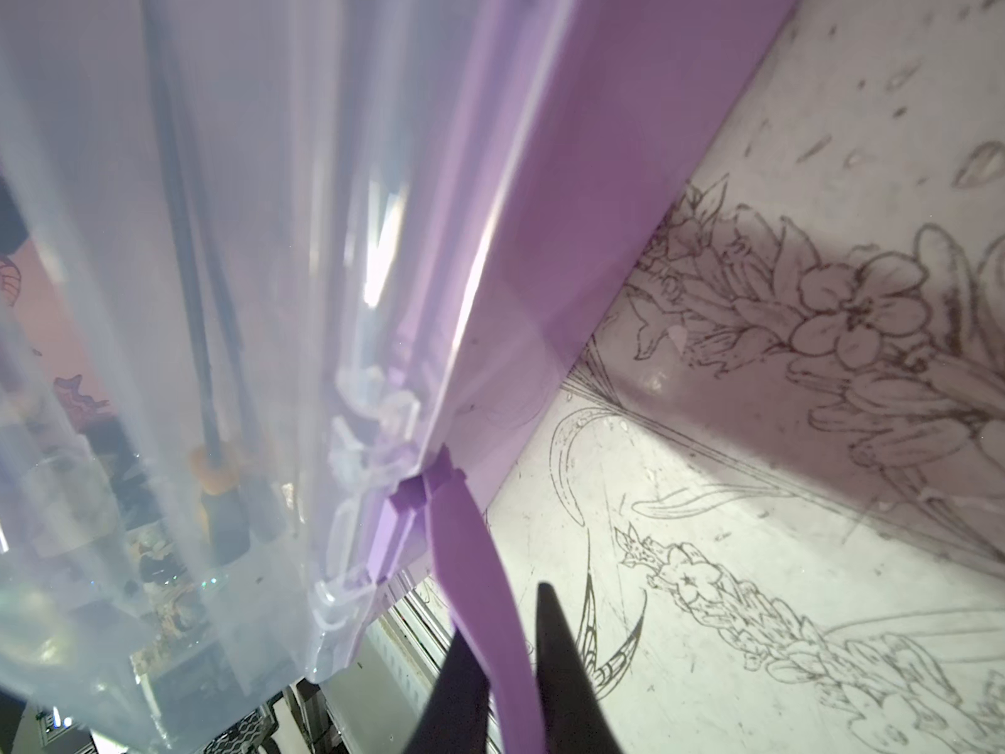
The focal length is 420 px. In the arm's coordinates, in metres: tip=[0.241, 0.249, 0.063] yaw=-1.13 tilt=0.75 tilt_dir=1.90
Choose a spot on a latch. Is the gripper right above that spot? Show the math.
Latch: at (478, 588)
Where the gripper would land: (635, 488)
Offset right in the picture: about 0.005 m (measured parallel to the ground, though from here the point appears left of the landing spot)
Offset up in the picture: about 0.022 m (measured parallel to the ground, though from here the point appears below the landing spot)
Picture right, in the arm's axes = (cos(yaw), sin(yaw)) = (cos(-1.13), sin(-1.13)) = (0.427, -0.904)
Picture up, in the arm's axes = (-sin(yaw), cos(yaw)) = (0.904, 0.427)
Move = offset right * picture right + offset up * picture up = 0.005 * (0.427, -0.904) + 0.022 * (0.904, 0.427) = (0.022, 0.005) m
Goal = tip + move = (0.241, 0.249) + (0.022, 0.005) = (0.263, 0.254) m
Distance to move = sqrt(0.022^2 + 0.005^2) = 0.023 m
Lined up (within 0.02 m)? 0.023 >= 0.02, so no
